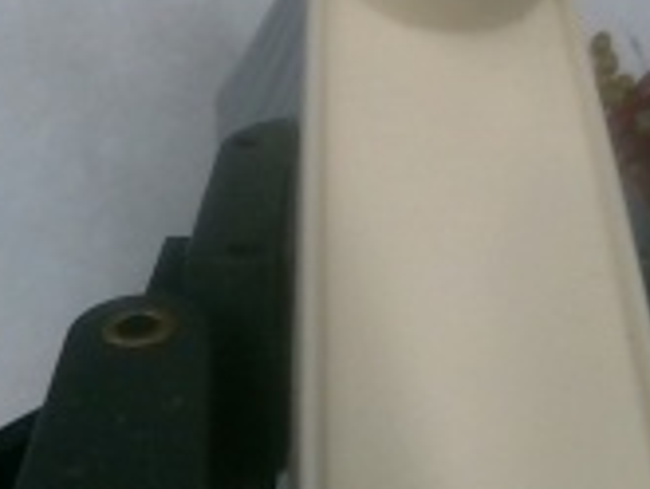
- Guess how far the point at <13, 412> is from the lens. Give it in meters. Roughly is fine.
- 0.15 m
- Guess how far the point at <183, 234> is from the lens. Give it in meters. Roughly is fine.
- 0.17 m
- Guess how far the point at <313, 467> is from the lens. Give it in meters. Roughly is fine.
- 0.07 m
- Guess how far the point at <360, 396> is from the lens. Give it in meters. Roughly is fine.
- 0.07 m
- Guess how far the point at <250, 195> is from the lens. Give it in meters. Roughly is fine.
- 0.09 m
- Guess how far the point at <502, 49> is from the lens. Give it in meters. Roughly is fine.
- 0.09 m
